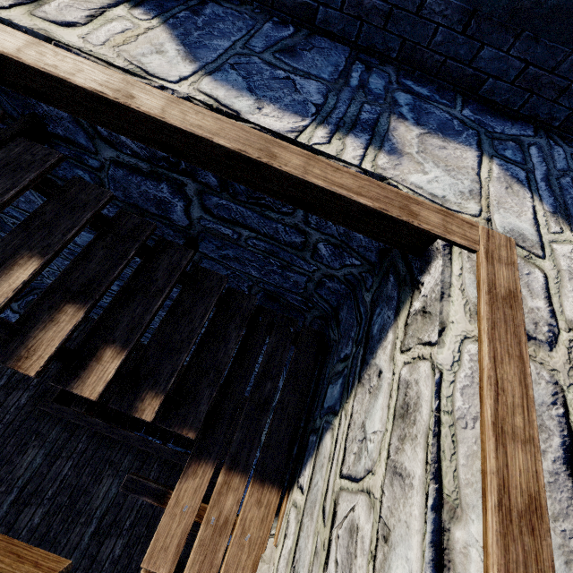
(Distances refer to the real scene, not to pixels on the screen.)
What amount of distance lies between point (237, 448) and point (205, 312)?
1.21 m

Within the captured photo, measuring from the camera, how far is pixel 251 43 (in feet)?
7.04

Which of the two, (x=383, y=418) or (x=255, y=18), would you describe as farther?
(x=255, y=18)

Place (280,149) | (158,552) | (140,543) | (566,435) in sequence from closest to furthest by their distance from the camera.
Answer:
(566,435), (280,149), (158,552), (140,543)

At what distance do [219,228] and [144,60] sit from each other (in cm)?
127

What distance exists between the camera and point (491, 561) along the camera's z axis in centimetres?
88

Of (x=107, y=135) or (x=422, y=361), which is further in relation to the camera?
(x=107, y=135)

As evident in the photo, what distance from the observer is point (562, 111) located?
2348mm

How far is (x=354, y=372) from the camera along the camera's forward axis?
80.7 inches

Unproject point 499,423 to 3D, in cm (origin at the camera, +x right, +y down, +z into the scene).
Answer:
(81, 52, 109)

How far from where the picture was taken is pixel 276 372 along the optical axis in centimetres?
285

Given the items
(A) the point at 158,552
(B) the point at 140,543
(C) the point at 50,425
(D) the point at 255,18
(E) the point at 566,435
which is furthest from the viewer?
(C) the point at 50,425

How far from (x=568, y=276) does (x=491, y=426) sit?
1.17 m

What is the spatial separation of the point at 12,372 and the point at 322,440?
23.0 ft

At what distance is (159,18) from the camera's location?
6.70 ft

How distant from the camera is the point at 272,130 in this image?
1.71 m

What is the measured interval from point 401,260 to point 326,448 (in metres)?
1.39

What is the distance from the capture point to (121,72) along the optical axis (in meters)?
1.73

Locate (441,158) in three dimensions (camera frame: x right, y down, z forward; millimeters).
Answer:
(1052, -864, 1940)

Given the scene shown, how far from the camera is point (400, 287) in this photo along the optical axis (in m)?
1.86

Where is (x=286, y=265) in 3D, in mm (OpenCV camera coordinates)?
(4, -205, 2795)

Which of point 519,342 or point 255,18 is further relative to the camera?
point 255,18

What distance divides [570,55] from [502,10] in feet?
2.00
